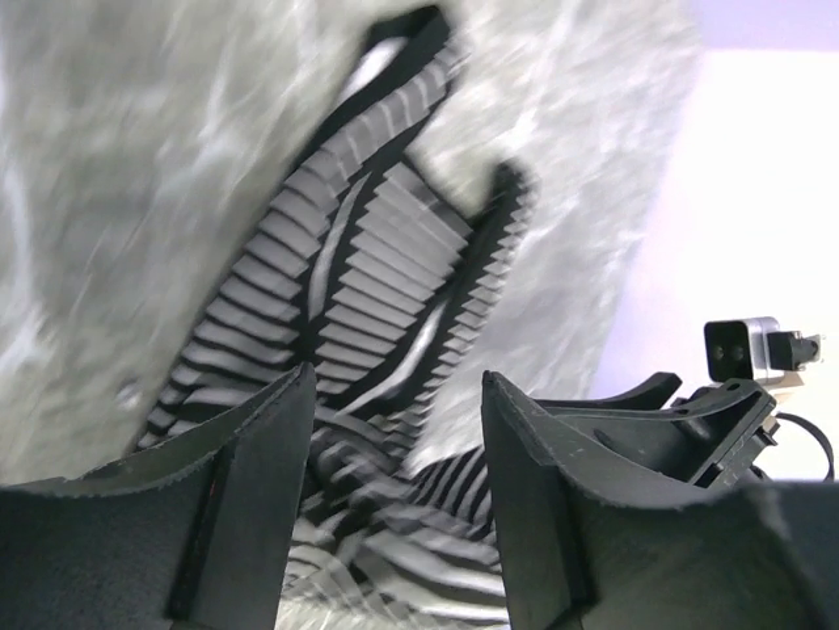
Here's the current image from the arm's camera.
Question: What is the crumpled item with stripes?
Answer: A piece of striped fabric

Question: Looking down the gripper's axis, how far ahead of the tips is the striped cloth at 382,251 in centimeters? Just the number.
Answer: 11.5

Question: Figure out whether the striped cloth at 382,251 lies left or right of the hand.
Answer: left

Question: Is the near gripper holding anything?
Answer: Its jaws are spread apart and it isn't clearly gripping anything.

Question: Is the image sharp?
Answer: No, it looks soft and somewhat blurry, especially toward the top.

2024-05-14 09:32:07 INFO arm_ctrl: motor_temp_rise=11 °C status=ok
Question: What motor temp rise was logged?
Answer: 11 °C

